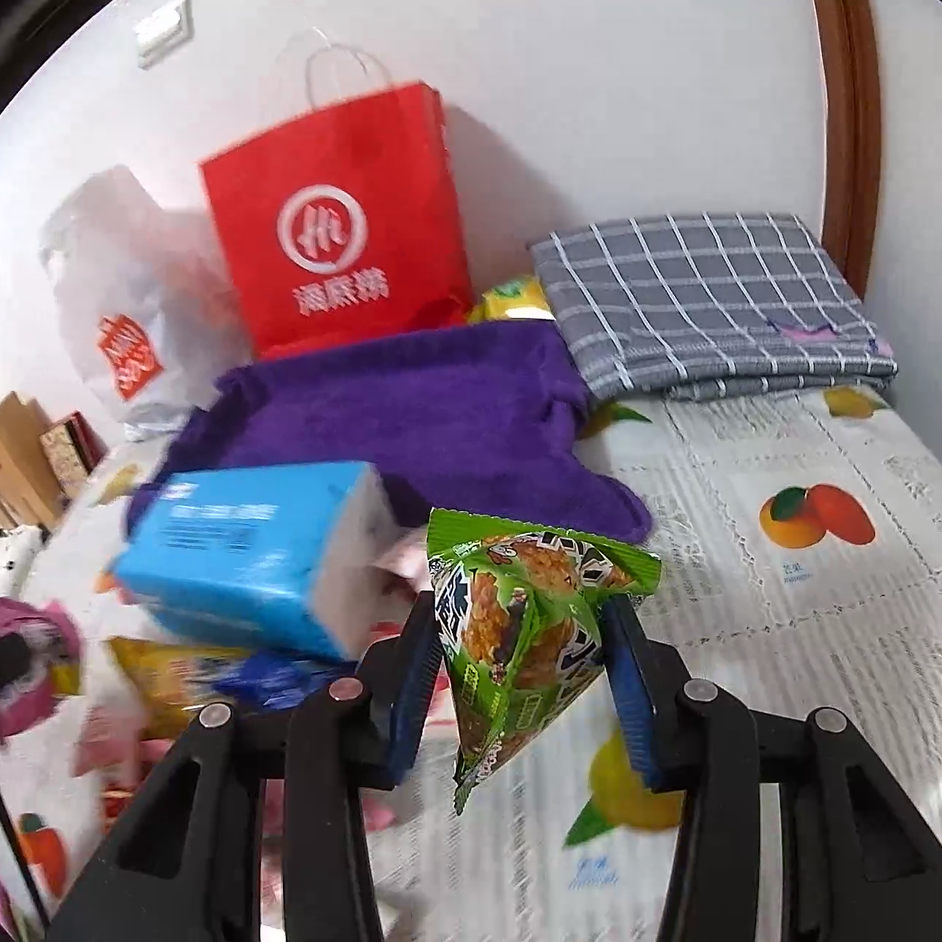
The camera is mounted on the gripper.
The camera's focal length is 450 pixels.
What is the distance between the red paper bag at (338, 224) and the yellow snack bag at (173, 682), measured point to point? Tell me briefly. Just about 14.3 inches.
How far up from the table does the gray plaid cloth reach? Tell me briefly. Its top is 4.1 inches up.
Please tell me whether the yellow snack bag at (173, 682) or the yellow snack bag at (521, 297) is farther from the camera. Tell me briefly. The yellow snack bag at (521, 297), I'd say.
